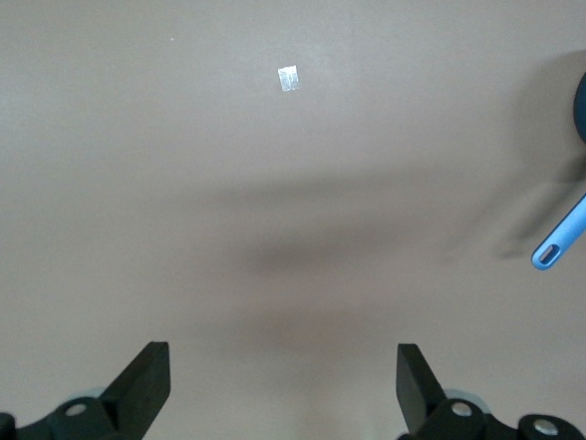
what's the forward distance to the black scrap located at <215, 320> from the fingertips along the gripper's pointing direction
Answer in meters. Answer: Not in the image.
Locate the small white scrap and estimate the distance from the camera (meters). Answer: <287, 77>, 0.518 m
